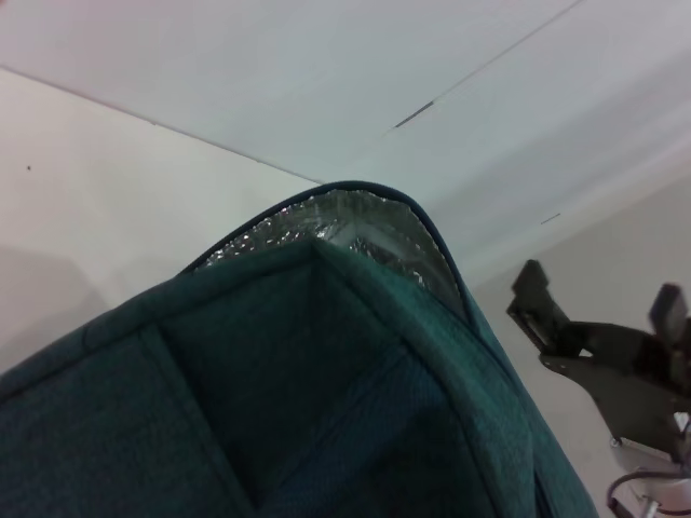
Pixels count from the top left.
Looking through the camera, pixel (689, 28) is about 0.704 metres away.
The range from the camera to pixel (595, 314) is 1.570 metres.
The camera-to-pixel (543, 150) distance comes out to 0.880 metres.
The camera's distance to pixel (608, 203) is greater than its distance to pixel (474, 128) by 0.660 metres.
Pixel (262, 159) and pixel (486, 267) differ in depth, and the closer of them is pixel (262, 159).
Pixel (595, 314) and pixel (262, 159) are 1.209 metres apart.
